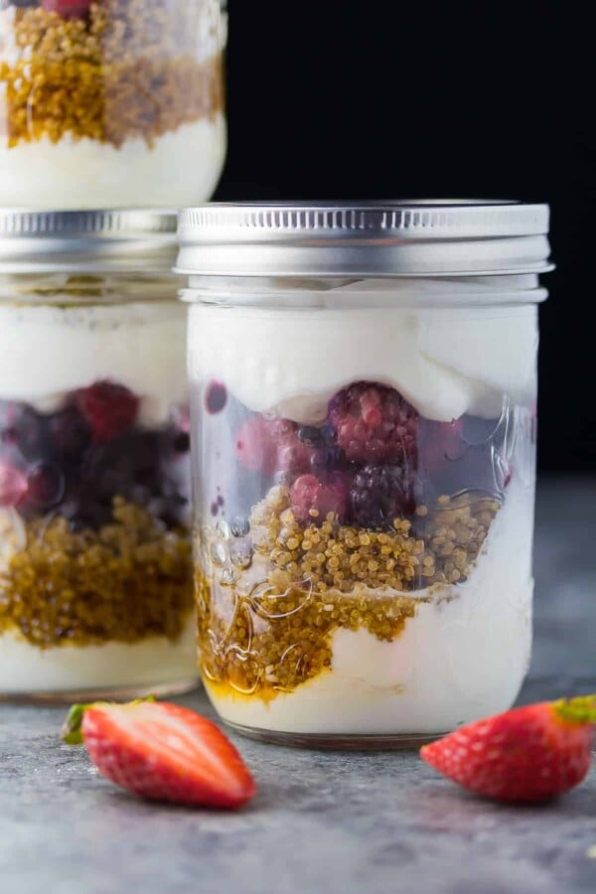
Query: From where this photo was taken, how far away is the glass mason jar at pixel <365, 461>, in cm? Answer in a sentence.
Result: The glass mason jar at pixel <365, 461> sits 55.1 cm from the camera.
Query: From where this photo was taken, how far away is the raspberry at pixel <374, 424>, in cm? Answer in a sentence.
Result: The raspberry at pixel <374, 424> sits 54.9 cm from the camera.
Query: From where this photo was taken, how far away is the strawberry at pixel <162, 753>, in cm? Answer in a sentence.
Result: The strawberry at pixel <162, 753> sits 51.9 cm from the camera.
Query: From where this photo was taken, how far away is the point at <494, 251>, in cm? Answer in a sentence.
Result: The point at <494, 251> sits 55.7 cm from the camera.
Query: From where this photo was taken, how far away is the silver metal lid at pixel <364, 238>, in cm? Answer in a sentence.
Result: The silver metal lid at pixel <364, 238> sits 54.7 cm from the camera.
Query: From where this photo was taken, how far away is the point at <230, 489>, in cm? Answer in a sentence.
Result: The point at <230, 489> sits 57.3 cm from the camera.
